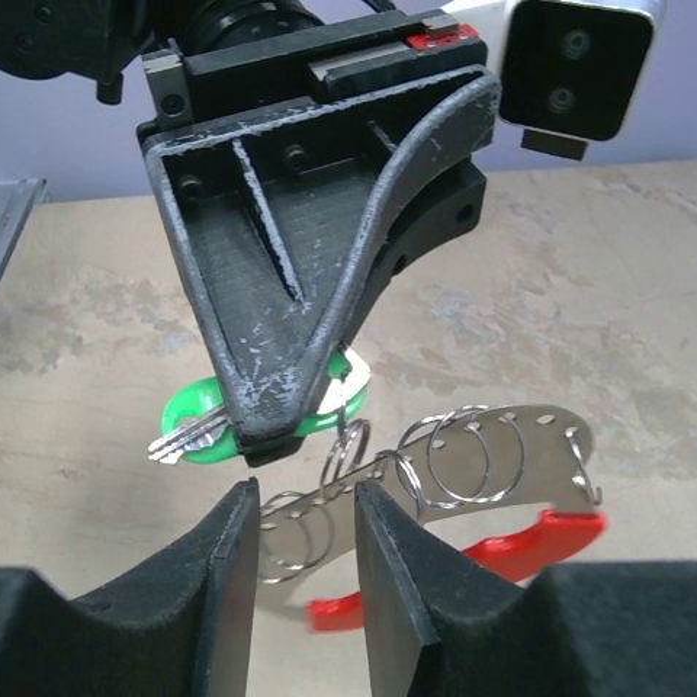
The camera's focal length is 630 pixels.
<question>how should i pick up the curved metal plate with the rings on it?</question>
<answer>grip it by the red part and lift slowly so the rings don't snag.</answer>
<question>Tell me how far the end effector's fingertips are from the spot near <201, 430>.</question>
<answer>Straight-line range from the fingertips to the spot near <201, 430>: 3 centimeters.</answer>
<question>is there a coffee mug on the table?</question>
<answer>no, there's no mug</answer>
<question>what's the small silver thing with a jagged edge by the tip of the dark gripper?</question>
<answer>it looks like a metal key.</answer>
